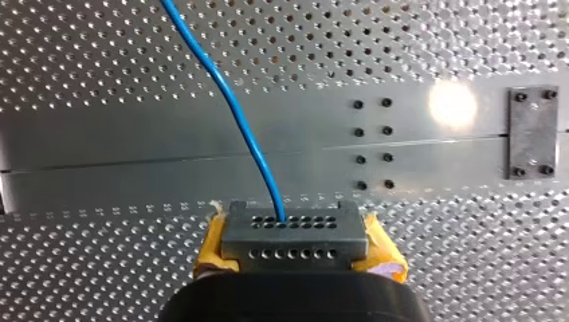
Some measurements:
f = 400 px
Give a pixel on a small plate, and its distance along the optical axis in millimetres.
(533, 132), 435 mm

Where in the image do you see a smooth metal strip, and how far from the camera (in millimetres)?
(136, 142), 457 mm

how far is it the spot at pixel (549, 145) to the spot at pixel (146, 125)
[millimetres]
440

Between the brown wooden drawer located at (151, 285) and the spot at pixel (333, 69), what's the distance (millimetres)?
no brown wooden drawer in this image

